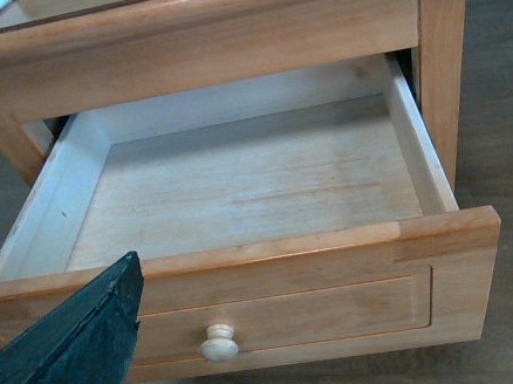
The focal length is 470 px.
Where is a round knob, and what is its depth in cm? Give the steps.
Pixel: (219, 349)
Edges: (203, 343), (236, 343)
Size in pixels = 236 - 203 = 33 px
Actual size ~ 2.1 cm
Distance from the camera = focal length * actual size / size in pixels = 470 * 2.1 / 33 = 29.9 cm
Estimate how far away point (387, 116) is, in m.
0.50
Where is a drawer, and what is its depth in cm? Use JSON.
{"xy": [284, 206], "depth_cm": 44.0}
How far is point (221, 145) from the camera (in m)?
0.53
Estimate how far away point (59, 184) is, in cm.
45.1
